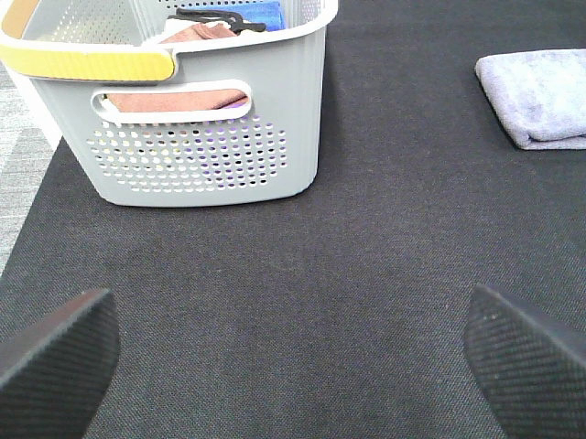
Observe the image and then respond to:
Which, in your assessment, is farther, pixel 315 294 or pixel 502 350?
pixel 315 294

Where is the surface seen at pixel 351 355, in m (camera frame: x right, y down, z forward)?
(0.046, 0.121, 0.351)

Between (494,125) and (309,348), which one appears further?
(494,125)

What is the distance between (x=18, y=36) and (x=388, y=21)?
0.49 meters

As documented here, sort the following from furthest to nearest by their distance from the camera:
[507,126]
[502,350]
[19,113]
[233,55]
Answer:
[19,113] → [507,126] → [233,55] → [502,350]

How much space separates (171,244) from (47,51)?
0.635 ft

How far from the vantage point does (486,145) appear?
0.49 m

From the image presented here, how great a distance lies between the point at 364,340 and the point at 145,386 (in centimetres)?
17.1

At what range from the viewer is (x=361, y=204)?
0.44 meters

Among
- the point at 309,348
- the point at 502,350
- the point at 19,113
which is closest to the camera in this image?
the point at 502,350

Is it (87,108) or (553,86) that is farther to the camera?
(553,86)

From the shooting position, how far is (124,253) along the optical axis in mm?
420

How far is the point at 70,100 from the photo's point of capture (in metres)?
0.33

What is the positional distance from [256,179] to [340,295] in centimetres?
12.8

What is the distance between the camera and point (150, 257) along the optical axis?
415 mm

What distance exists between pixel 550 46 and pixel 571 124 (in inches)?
7.28

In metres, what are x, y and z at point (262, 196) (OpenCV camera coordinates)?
(-0.028, -0.003, 0.437)

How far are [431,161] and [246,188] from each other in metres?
0.20

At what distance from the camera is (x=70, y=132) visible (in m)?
0.36

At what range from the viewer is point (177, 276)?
0.40 metres

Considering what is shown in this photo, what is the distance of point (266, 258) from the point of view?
40.8 centimetres

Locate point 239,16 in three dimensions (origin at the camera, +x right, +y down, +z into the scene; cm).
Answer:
(-6.4, -22.8, 56.4)

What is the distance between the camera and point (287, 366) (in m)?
0.35
